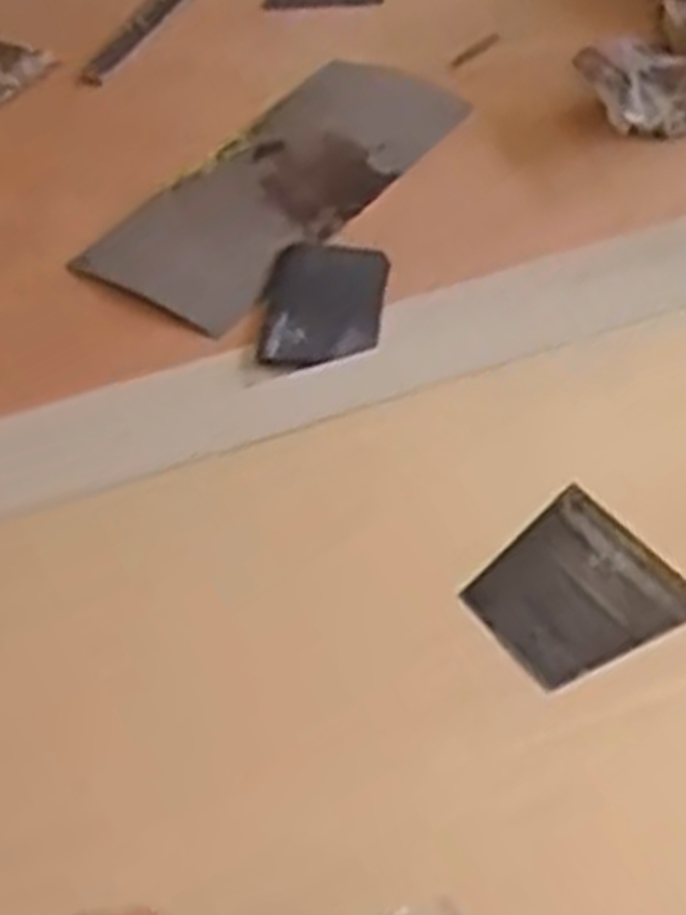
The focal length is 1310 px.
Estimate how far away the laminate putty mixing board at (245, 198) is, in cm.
98.7
